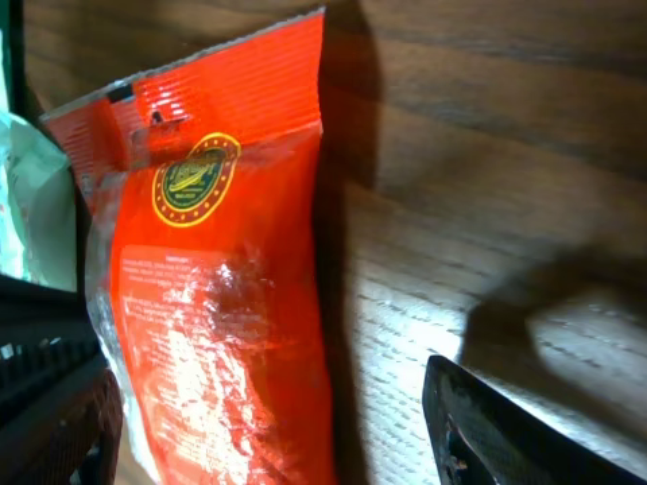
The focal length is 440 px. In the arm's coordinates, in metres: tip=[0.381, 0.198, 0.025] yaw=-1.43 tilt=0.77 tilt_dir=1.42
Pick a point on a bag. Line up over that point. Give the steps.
Bag: pixel (189, 142)
Where the gripper would land: (327, 359)
Error right in the image: about -0.055 m
Error up in the image: about 0.054 m
Image right, in the arm's axes = (cos(yaw), sin(yaw)) = (cos(-1.43), sin(-1.43)) = (0.140, -0.990)
Image up, in the arm's axes = (-sin(yaw), cos(yaw)) = (0.990, 0.140)
Move = error right * image right + error up * image up = -0.055 * (0.140, -0.990) + 0.054 * (0.990, 0.140) = (0.046, 0.062) m
Goal = tip + move = (0.381, 0.198) + (0.046, 0.062) = (0.427, 0.260) m
Distance to move = sqrt(0.046^2 + 0.062^2) = 0.077 m
Lined up already (within 0.02 m)? 0.077 >= 0.02, so no
